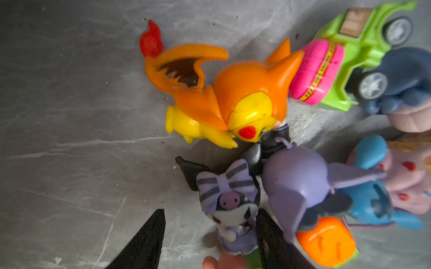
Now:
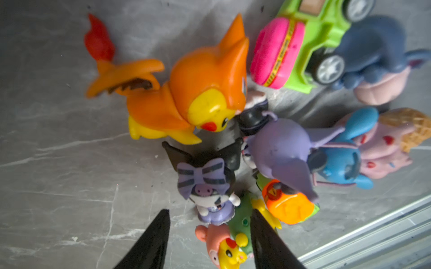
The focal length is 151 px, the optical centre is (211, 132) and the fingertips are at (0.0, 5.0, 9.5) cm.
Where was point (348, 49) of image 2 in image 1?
[388, 70]
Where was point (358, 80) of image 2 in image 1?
[396, 104]
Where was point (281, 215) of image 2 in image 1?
[316, 252]
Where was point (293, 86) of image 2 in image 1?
[331, 102]
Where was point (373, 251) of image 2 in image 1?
out of view
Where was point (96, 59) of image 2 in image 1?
[145, 55]
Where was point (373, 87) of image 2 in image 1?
[413, 113]
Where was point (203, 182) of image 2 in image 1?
[229, 190]
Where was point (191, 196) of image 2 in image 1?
[214, 211]
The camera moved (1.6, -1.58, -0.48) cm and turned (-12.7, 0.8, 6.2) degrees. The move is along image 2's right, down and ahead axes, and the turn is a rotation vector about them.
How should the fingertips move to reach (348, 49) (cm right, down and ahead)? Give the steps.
Match in image 1: (388, 70)
Lens distortion: small
Corrected for the turn = (388, 70) rotated by (12.7, -0.8, -6.2) degrees = (398, 5)
Parallax in x = 398 - 348 = 50 px
Pixels from centre = 398 - 211 = 187 px
Depth = (focal length * move right - pixels from centre * move ahead) / parallax = (151 * 1.6 - 187 * (-0.48)) / 50 = (241.6 - (-89.76)) / 50 = 331.36 / 50 = 6.6 cm
Right of the camera ~ 6.1 cm
Down from the camera ~ -3.4 cm
Offset = (right, down, depth) - fingertips = (6.1, -3.4, 6.6) - (0.0, 5.0, 9.5) = (6.1, -8.4, -2.9) cm
If I closed now, would that point be between the fingertips? no
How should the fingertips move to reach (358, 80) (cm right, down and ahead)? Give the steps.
Match in image 1: (396, 104)
Lens distortion: small
Corrected for the turn = (396, 104) rotated by (12.7, -0.8, -6.2) degrees = (400, 46)
Parallax in x = 400 - 358 = 42 px
Pixels from centre = 400 - 211 = 189 px
Depth = (focal length * move right - pixels from centre * move ahead) / parallax = (151 * 1.6 - 189 * (-0.48)) / 42 = (241.6 - (-90.72)) / 42 = 332.32 / 42 = 7.9 cm
Right of the camera ~ 7.8 cm
Down from the camera ~ -2.5 cm
Offset = (right, down, depth) - fingertips = (7.8, -2.5, 7.9) - (0.0, 5.0, 9.5) = (7.8, -7.5, -1.6) cm
If I closed now, would that point be between the fingertips? no
